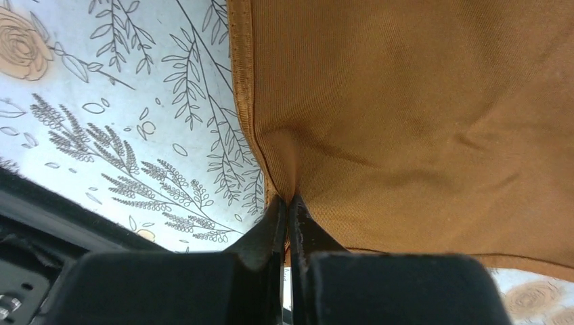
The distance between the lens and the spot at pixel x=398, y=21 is 11.0 cm.
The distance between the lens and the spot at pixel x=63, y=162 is 13.9 cm.
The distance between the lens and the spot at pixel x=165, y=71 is 11.9 cm.
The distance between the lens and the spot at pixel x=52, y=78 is 12.0 cm.
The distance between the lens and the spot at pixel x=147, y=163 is 14.0 cm.
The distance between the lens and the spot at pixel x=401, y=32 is 11.2 cm.
